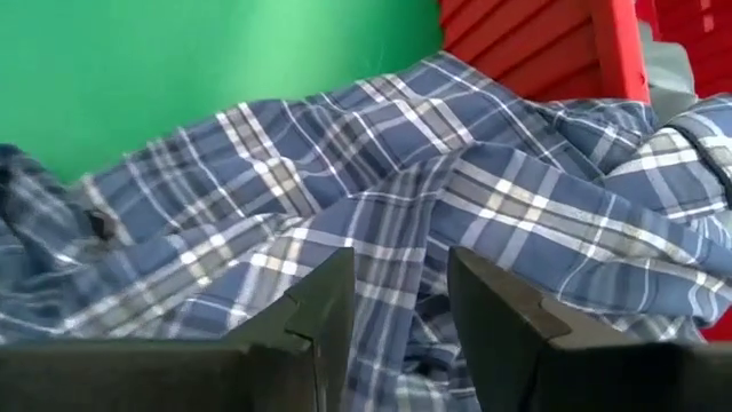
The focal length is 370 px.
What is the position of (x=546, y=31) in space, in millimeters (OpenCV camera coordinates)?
(143, -140, 295)

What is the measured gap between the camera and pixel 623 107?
8.64 inches

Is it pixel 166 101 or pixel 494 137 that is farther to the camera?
pixel 166 101

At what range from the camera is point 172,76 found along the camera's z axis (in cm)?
30.3

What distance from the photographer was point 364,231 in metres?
0.199

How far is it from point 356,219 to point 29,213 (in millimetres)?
186

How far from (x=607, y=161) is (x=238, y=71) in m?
0.289

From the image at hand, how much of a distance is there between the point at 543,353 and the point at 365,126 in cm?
19.4

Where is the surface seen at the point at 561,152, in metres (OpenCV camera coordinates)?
(0.109, -0.031, 0.208)

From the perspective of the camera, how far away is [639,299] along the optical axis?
6.84 inches

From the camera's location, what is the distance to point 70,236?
216 millimetres

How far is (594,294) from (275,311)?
0.556 ft

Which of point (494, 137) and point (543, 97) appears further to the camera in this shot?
point (543, 97)

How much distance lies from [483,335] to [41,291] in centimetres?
23.8

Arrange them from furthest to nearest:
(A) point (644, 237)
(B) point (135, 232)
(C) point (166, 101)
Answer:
(C) point (166, 101), (B) point (135, 232), (A) point (644, 237)

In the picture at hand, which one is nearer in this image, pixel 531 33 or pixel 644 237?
pixel 644 237

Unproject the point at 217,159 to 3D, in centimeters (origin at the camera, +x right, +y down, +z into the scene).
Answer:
(-9.9, -3.1, 24.5)

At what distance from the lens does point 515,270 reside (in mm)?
179

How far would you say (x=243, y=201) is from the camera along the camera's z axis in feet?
0.772

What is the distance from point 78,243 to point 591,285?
0.281m

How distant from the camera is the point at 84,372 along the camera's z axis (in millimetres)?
35

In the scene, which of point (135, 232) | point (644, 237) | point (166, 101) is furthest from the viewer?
point (166, 101)

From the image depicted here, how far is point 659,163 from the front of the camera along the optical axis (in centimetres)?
19.1
